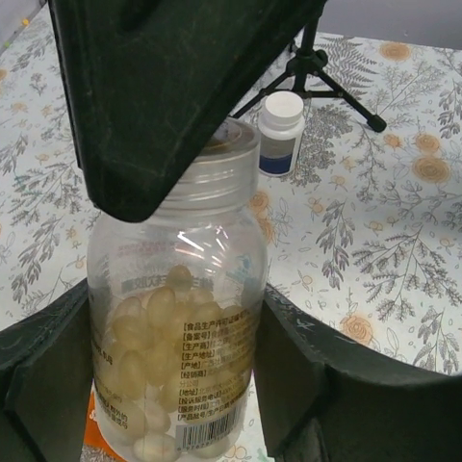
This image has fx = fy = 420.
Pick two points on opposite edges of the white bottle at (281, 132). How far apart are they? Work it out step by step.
Physical size ≈ 9.4 cm
Endpoints: (281, 91), (281, 175)
Size in the image = 175 − 91 = 84 px
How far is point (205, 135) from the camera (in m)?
0.076
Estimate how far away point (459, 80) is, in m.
0.540
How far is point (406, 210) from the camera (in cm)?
44.4
